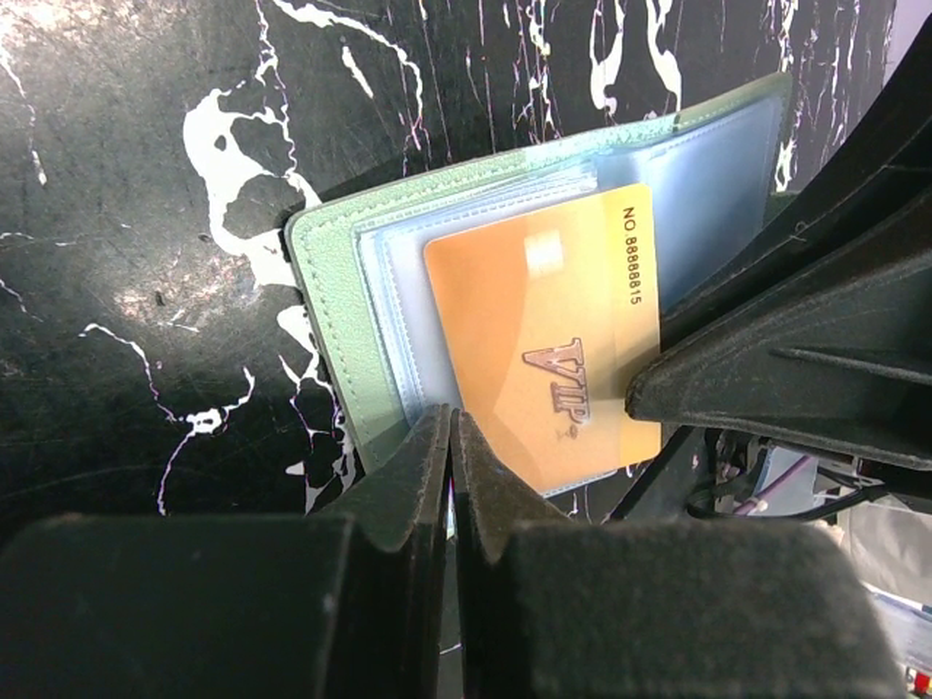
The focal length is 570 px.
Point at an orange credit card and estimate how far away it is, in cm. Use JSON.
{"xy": [545, 294], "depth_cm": 13.7}
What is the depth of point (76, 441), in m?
0.095
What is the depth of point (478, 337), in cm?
13.9
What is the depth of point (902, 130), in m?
0.135
